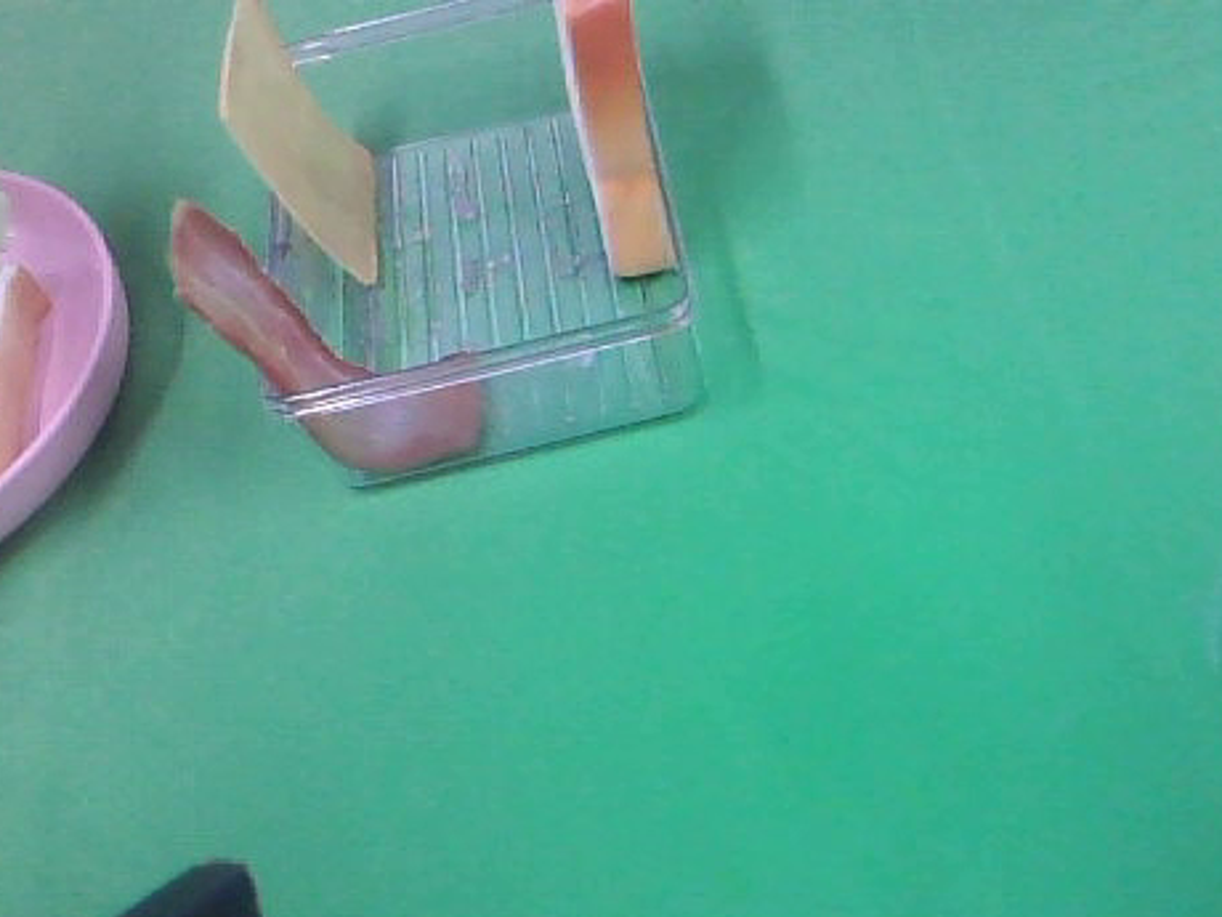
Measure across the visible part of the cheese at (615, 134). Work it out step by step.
True span ~ 2.1 cm
Opposite edges: (583, 141), (648, 129)
Span in pixels = sqrt((648 - 583)**2 + (141 - 129)**2) = 66 px
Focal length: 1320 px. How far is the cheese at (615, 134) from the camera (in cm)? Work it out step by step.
Distance = focal length * true span / span in pixels = 1320 * 2.1 / 66 = 42.0 cm
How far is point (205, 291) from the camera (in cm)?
38.0
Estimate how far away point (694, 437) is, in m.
0.427
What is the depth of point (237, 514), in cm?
43.3
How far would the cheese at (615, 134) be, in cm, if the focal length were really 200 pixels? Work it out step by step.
Distance = focal length * true span / span in pixels = 200 * 2.1 / 66 = 6.4 cm
